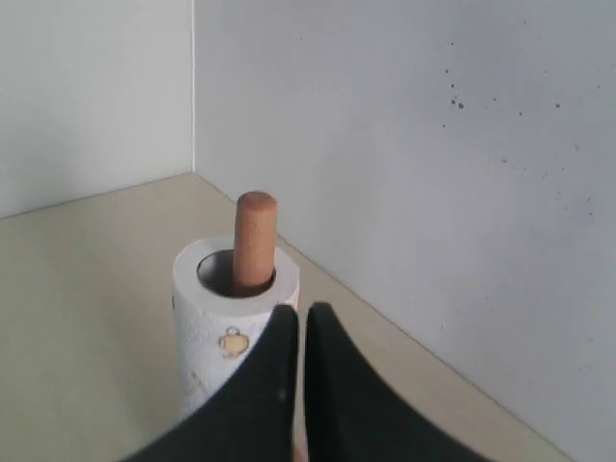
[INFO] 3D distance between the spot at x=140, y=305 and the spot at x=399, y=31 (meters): 0.478
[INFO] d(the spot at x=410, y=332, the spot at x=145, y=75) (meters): 0.596
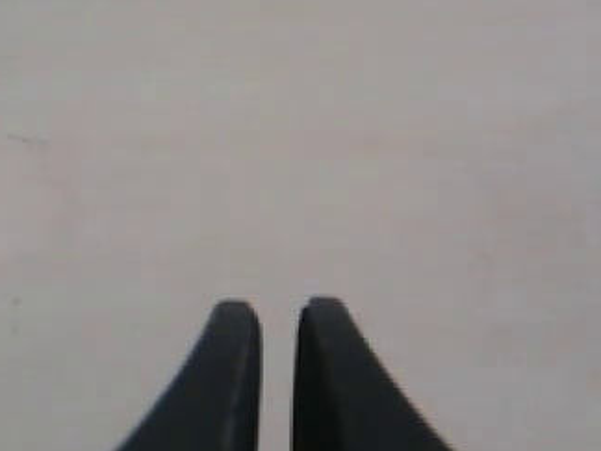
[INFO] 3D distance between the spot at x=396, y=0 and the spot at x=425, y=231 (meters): 0.236
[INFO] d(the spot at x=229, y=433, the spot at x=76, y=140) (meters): 0.405
